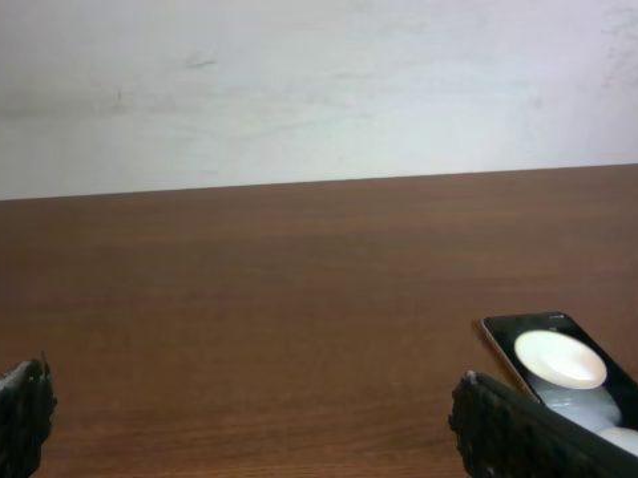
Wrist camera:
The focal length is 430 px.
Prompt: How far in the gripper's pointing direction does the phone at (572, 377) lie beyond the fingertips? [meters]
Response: 0.154 m.

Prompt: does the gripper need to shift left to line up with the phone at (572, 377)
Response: No.

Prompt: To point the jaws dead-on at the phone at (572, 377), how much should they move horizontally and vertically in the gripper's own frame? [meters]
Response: 0.216 m right / 0.145 m down.

